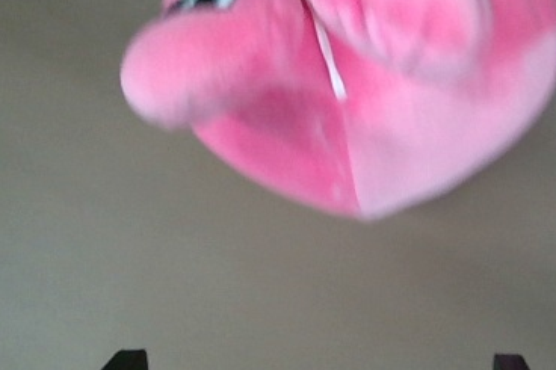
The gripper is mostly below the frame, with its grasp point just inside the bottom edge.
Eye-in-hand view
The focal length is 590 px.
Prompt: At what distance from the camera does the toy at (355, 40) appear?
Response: Approximately 155 mm.

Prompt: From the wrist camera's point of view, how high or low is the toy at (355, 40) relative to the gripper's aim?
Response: 91 mm up in the wrist view.

